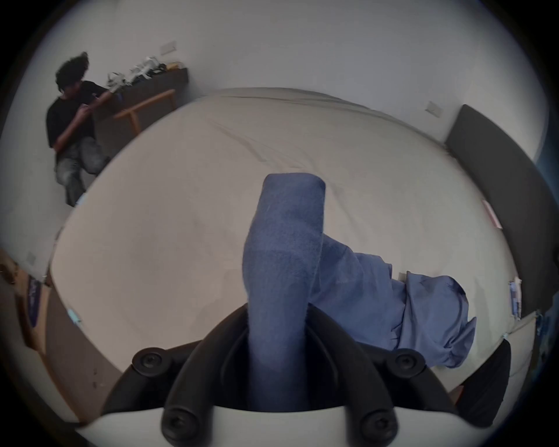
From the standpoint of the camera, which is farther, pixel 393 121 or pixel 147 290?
pixel 393 121

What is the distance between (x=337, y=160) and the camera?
1.310ft

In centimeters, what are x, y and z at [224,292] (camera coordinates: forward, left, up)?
(20.3, 7.5, -9.2)

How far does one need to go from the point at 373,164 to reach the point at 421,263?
1.005 ft

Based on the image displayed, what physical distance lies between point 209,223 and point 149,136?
583 millimetres

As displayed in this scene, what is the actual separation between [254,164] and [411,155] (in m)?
0.654

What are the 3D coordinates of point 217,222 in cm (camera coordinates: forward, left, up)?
(26.5, 10.5, 0.3)

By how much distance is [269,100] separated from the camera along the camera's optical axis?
723mm

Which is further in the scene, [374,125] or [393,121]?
[393,121]

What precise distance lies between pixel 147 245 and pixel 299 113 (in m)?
0.708

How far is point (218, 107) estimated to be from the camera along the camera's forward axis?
63.4 cm

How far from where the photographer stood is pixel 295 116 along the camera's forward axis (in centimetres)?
58.2

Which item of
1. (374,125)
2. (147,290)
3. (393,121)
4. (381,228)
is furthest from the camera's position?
(393,121)

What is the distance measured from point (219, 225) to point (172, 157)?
0.300 meters

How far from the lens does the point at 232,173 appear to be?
1.117 ft

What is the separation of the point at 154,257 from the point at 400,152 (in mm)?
834

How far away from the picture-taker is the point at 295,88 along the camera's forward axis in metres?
0.929

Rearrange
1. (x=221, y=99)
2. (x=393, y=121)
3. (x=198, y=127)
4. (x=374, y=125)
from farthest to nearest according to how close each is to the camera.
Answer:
(x=393, y=121) > (x=221, y=99) > (x=374, y=125) > (x=198, y=127)

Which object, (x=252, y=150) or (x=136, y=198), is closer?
(x=136, y=198)

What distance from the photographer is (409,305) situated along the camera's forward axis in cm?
17.9

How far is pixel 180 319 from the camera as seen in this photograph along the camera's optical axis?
6.83 inches

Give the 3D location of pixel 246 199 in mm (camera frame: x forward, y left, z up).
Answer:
(299, 62, 46)

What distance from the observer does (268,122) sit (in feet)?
1.702
